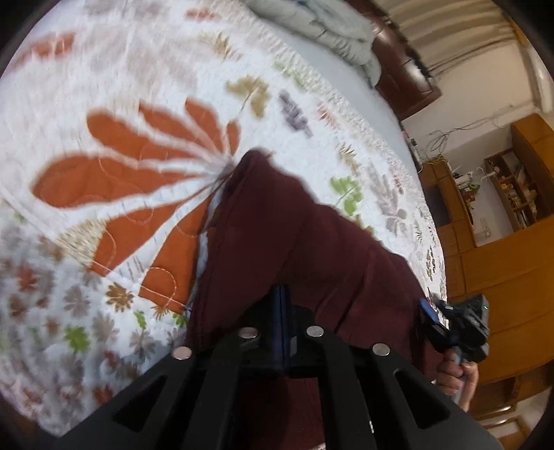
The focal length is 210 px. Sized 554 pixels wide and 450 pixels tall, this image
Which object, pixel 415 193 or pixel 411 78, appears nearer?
pixel 415 193

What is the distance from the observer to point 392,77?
3.884ft

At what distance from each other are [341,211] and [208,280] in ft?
0.619

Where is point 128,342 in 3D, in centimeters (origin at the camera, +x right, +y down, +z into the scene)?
(-6.5, 4.7, 6.8)

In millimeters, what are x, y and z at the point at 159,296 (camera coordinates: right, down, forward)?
(-54, 28, 85)

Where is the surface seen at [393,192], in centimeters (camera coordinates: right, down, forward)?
(27.1, -10.0, 43.4)

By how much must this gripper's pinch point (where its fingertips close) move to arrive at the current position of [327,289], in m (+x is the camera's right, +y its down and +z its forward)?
(0.035, 0.003, 0.012)

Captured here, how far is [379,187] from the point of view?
381 millimetres

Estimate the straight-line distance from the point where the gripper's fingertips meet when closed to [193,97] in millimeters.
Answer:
160

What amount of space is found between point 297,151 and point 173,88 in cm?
14.4

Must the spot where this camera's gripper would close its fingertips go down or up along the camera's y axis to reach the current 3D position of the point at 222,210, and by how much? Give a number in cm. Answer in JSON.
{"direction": "up", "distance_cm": 4.8}

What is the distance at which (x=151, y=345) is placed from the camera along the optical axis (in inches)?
2.97

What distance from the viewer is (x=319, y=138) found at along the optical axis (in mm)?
283

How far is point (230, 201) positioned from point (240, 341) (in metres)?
0.073

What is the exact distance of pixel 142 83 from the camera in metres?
0.101

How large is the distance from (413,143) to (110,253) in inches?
91.86

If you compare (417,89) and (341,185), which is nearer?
(341,185)

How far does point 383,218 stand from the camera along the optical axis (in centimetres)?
33.1

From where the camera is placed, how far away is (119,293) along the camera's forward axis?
0.072m

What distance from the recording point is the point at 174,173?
106 millimetres

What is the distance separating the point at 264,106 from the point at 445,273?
1.876 meters

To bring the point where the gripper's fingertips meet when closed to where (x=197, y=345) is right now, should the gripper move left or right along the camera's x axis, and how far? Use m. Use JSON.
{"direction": "left", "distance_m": 0.037}

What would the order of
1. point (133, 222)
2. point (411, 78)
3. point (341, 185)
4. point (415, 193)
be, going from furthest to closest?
point (411, 78), point (415, 193), point (341, 185), point (133, 222)

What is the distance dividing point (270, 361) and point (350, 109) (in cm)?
62.3

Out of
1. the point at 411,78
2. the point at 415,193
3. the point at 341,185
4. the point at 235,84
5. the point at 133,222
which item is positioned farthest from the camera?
the point at 411,78

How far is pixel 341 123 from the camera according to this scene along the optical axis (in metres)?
0.389

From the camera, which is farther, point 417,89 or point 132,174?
point 417,89
